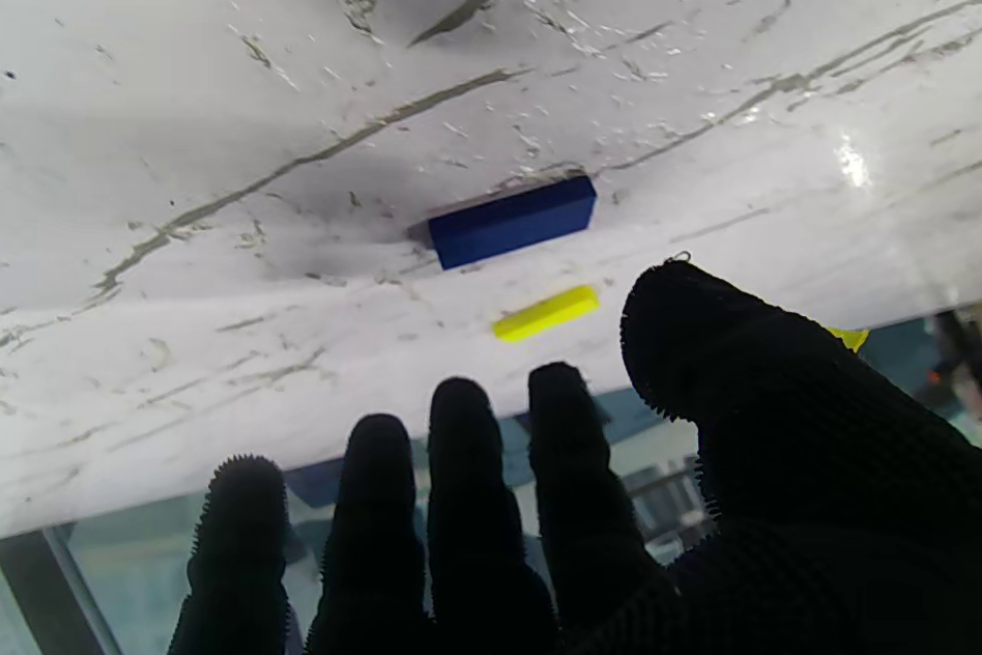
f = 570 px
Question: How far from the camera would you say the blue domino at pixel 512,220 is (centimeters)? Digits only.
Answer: 14.4

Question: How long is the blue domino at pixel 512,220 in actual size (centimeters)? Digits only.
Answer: 4.4

